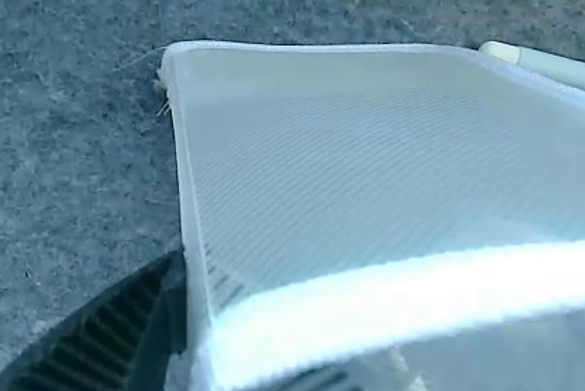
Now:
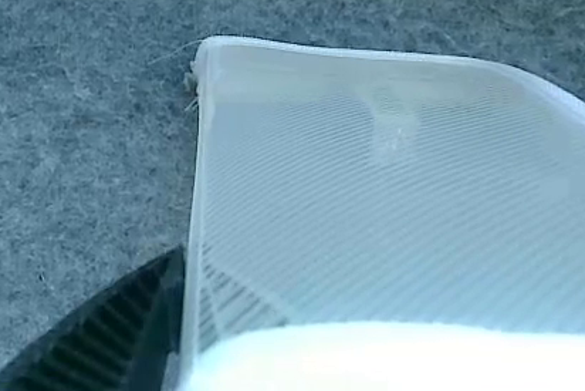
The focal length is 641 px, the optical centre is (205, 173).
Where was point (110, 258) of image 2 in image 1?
[91, 252]
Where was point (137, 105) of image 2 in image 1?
[109, 105]
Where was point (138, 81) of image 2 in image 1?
[110, 81]
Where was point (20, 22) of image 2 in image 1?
out of view
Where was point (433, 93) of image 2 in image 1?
[393, 77]
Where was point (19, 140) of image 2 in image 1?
out of view
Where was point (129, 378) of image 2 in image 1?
on the gripper
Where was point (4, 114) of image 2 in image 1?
out of view
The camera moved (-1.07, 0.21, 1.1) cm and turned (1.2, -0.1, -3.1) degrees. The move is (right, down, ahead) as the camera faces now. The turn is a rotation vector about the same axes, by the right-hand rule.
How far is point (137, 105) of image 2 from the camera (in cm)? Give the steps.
In image 1: (109, 105)
Lens distortion: small
With the camera's turn undone = (109, 105) rotated by (-1.2, 0.1, 3.1) degrees = (114, 114)
Parallax in x = 114 - 137 = -23 px
Pixels from centre = 114 - 205 = -91 px
Depth = (focal length × move right - pixels from centre × move ahead) / parallax = (641 × (-1.07) - (-91) × 1.1) / (-23) = (-685.87 - (-100.1)) / (-23) = -585.77 / (-23) = 25.5 cm
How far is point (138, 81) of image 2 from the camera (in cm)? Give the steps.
In image 1: (110, 81)
Lens distortion: small
With the camera's turn undone = (110, 81) rotated by (-1.2, 0.1, 3.1) degrees = (116, 90)
Parallax in x = 116 - 138 = -22 px
Pixels from centre = 116 - 205 = -89 px
Depth = (focal length × move right - pixels from centre × move ahead) / parallax = (641 × (-1.07) - (-89) × 1.1) / (-22) = (-685.87 - (-97.9)) / (-22) = -587.97 / (-22) = 26.7 cm
